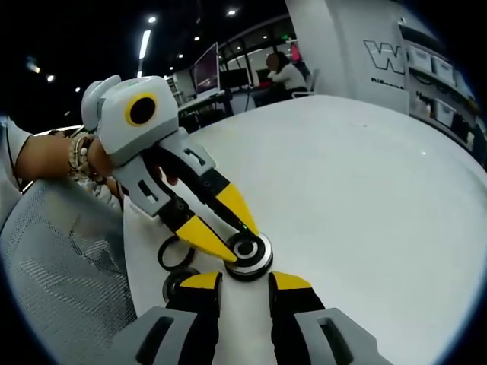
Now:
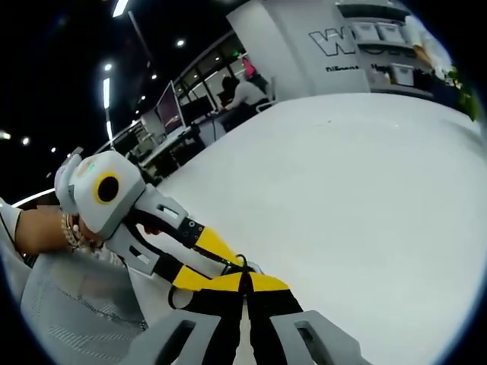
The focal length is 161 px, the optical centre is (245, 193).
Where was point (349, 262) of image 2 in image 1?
[364, 265]
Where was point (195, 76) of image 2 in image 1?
[239, 48]
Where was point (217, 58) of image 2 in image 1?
[265, 37]
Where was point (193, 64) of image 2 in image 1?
[240, 35]
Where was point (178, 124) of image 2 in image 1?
[211, 86]
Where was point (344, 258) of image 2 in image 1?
[360, 260]
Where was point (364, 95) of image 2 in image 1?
[402, 116]
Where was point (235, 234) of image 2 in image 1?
[252, 203]
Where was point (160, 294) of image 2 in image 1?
[151, 247]
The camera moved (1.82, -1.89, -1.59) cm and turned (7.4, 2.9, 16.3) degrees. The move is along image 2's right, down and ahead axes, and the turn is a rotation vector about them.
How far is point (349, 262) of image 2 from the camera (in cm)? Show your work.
Match in image 1: (364, 265)
Lens distortion: too large to triangulate
Depth ≈ 11.7 cm
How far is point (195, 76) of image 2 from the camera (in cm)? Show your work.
Match in image 1: (239, 48)
Lens distortion: too large to triangulate
Depth ≈ 322.3 cm
